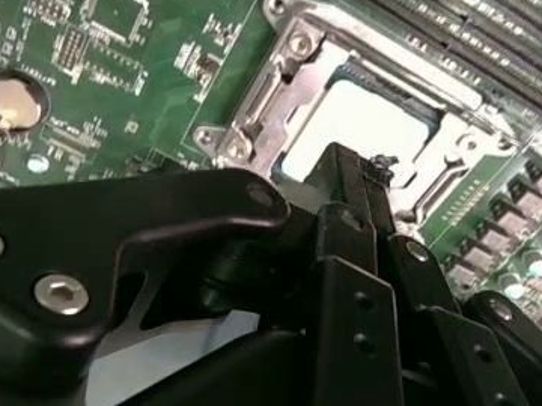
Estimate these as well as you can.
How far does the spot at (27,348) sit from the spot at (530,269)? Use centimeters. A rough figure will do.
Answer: The distance is about 21 centimeters.
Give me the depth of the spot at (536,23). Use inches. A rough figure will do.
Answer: That's 7 inches.
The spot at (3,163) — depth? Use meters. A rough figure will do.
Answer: Estimated at 0.24 meters.
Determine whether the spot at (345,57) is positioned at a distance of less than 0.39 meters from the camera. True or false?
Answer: true
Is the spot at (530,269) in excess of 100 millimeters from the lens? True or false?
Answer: true
